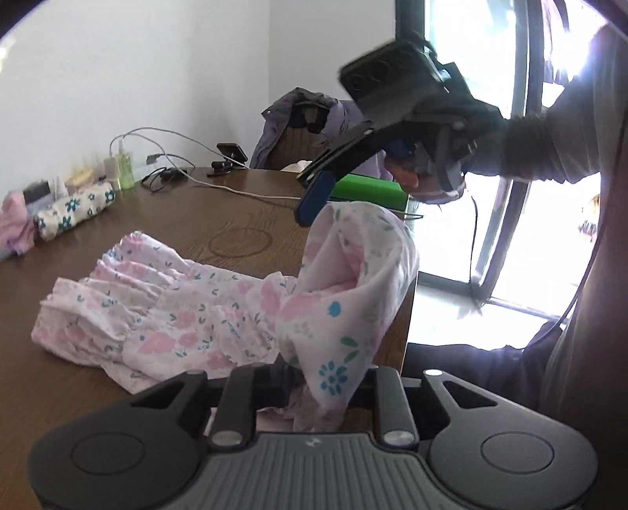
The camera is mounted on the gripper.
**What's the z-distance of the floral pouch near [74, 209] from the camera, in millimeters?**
About 389 millimeters

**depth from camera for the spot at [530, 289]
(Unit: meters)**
About 1.315 meters

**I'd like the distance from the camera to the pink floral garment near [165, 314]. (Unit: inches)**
About 7.0 inches

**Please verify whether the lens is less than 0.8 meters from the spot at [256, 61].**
No

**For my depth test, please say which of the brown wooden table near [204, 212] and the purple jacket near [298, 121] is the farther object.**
The purple jacket

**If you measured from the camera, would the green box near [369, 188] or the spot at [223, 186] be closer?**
The green box near [369, 188]

